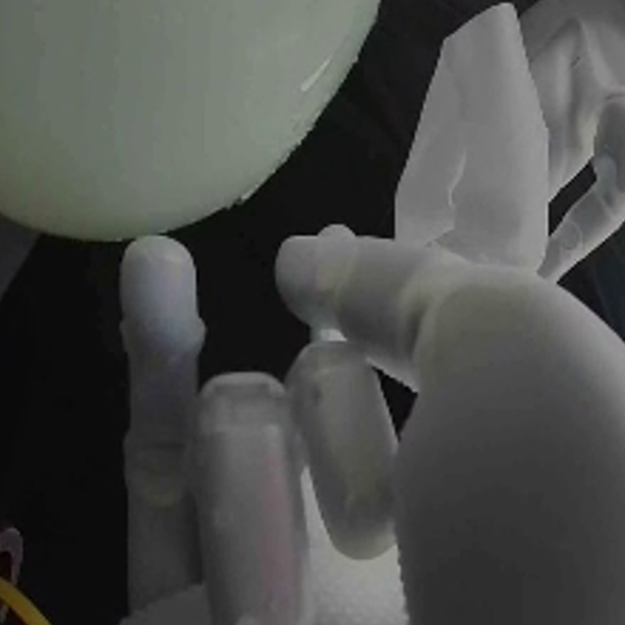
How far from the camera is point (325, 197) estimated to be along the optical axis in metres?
0.737

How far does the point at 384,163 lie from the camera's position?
0.815 metres

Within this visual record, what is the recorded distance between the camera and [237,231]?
64.9 centimetres

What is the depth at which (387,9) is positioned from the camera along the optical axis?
37.33 inches

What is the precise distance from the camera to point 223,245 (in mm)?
634

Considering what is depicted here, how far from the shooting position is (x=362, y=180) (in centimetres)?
78.1

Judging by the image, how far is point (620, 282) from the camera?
3.798 ft

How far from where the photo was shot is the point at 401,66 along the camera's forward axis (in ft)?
2.991
